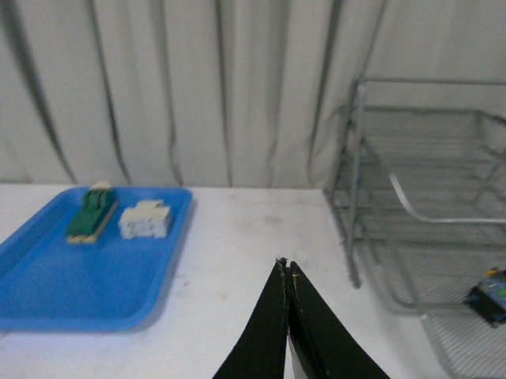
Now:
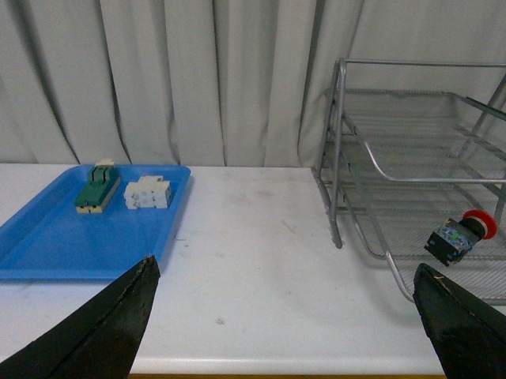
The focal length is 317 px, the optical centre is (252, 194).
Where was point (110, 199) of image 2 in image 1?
[104, 227]
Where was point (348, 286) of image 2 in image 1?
[369, 337]
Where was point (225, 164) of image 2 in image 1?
[231, 185]
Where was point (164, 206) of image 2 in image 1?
[163, 235]
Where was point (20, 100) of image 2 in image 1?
[11, 119]
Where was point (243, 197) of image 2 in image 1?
[249, 223]
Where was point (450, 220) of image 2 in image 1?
[494, 270]
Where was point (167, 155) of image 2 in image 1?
[168, 175]
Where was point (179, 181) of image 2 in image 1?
[180, 205]
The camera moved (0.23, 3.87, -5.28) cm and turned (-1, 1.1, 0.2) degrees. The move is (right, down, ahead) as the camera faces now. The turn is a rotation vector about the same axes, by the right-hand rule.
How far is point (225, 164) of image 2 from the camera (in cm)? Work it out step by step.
In image 1: (231, 185)
Lens distortion: small
Without the rotation = (231, 185) rotated by (1, -1.1, -0.2) degrees = (225, 180)
Disparity in y = 180 − 164 = 16 px
Pixels from centre = 180 − 194 = -14 px
Depth = (focal length × move down − pixels from centre × move ahead) ÷ disparity = (317 × 3.87 − (-14) × (-5.28)) ÷ 16 = (1226.79 − 73.92) ÷ 16 = 1152.87 ÷ 16 = 72.1 cm
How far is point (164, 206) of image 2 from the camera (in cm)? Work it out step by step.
In image 1: (163, 235)
Lens distortion: small
Without the rotation = (163, 235) rotated by (1, -1.1, -0.2) degrees = (157, 230)
Disparity in y = 230 − 206 = 24 px
Pixels from centre = 230 − 194 = 36 px
Depth = (focal length × move down − pixels from centre × move ahead) ÷ disparity = (317 × 3.87 − 36 × (-5.28)) ÷ 24 = (1226.79 − (-190.08)) ÷ 24 = 1416.87 ÷ 24 = 59.0 cm
